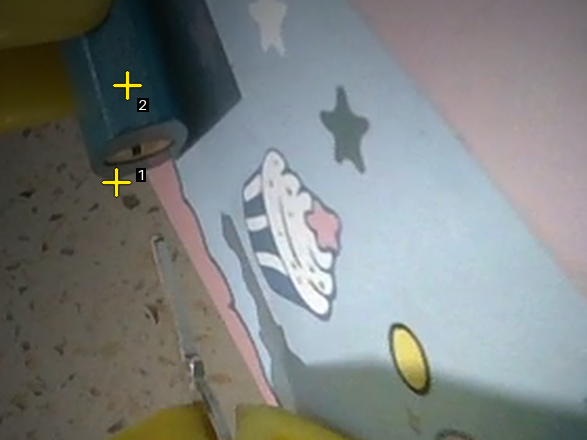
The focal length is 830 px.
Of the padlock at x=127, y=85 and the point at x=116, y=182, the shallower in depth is the padlock at x=127, y=85.
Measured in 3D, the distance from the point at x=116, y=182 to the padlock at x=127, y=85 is 3 inches.
